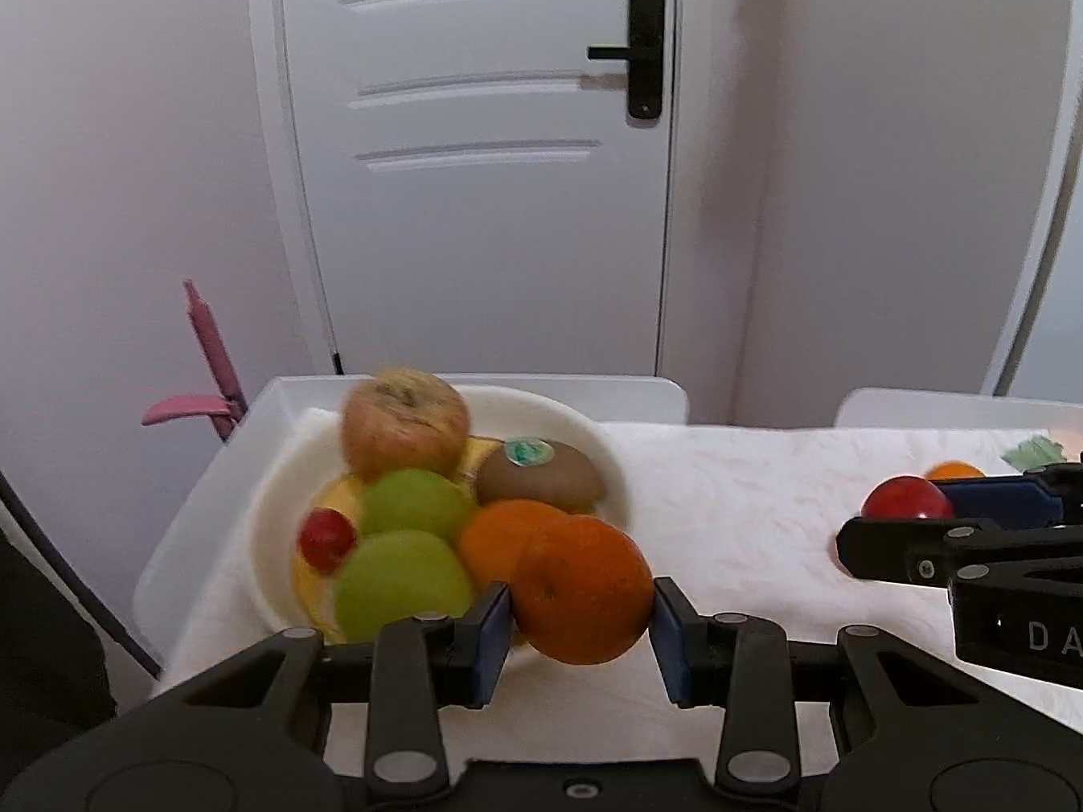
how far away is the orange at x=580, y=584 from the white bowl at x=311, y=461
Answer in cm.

24.0cm

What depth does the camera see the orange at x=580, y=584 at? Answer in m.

0.134m

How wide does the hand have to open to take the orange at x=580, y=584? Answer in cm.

3.4cm

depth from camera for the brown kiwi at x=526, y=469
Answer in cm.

29.0cm

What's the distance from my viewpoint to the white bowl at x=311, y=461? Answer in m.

0.316m

